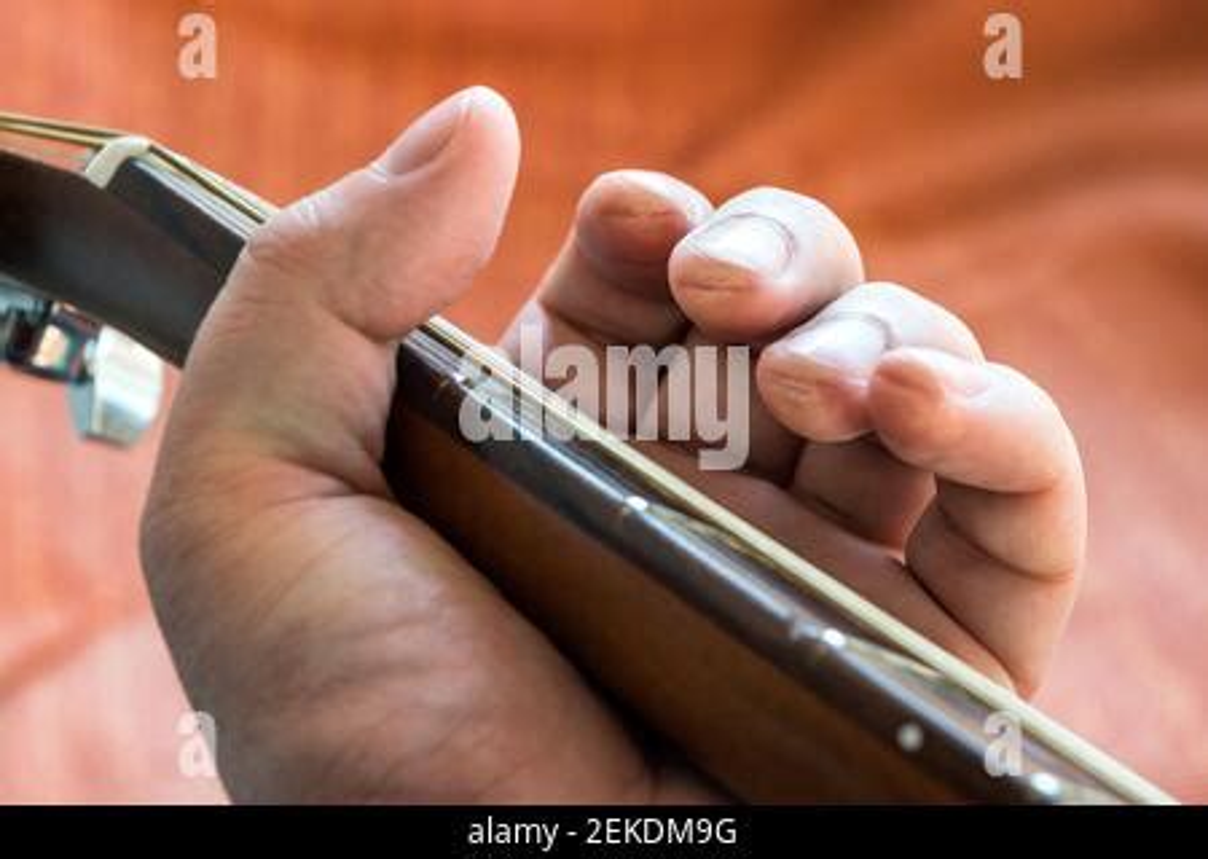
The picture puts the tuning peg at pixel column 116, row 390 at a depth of 10.9 inches.
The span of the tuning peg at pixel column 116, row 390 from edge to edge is 0.6 inches.
